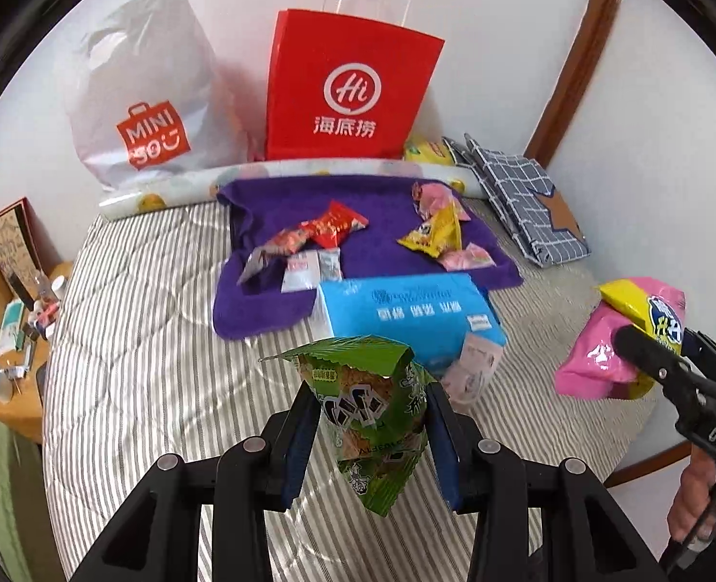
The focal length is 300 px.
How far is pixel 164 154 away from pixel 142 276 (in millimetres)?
168

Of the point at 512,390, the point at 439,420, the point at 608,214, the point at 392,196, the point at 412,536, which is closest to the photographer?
the point at 439,420

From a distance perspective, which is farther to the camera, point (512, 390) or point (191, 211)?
point (191, 211)

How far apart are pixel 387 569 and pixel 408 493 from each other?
2.67 inches

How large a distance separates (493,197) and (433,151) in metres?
0.15

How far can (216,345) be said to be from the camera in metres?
0.25

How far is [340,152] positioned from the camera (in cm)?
44.4

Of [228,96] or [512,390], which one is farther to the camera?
[228,96]

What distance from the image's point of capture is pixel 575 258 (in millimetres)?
478

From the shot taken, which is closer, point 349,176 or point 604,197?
point 349,176

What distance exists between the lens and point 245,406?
21.7cm

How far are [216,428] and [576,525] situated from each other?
236 millimetres

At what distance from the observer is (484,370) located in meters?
0.23

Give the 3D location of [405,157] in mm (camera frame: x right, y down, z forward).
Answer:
(84, -244, 497)

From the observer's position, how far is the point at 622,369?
0.12 meters

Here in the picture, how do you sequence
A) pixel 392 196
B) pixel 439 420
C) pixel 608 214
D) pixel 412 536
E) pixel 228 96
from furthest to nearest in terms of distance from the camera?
pixel 608 214, pixel 392 196, pixel 228 96, pixel 412 536, pixel 439 420

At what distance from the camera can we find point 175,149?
30.8 centimetres

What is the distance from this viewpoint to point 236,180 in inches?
13.75

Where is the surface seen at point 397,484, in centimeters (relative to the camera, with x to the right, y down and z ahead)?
(1.5, 7.7, 10.0)

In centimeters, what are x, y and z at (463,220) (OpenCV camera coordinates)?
(15.3, -10.6, 40.7)

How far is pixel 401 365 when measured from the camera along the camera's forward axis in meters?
0.10

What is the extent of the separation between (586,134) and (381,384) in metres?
0.84

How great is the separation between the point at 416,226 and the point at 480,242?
0.09 m
